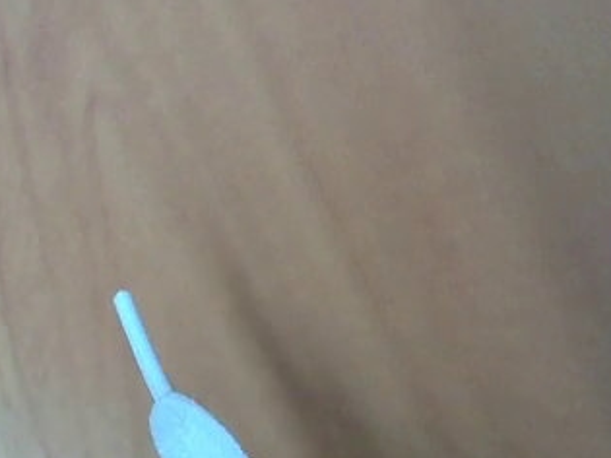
the surface at (68, 32) z-depth - 15.9cm
the surface at (573, 437) depth value - 14.2cm
the surface at (160, 268) z-depth - 14.5cm
the surface at (111, 255) distance from lens - 14.5cm
measured depth of the surface at (136, 297) - 14.3cm
depth to the surface at (445, 204) - 15.3cm
Euclidean distance the surface at (160, 268) to the surface at (445, 204) - 5.7cm
3D dist the surface at (573, 437) to the surface at (111, 255) - 9.2cm
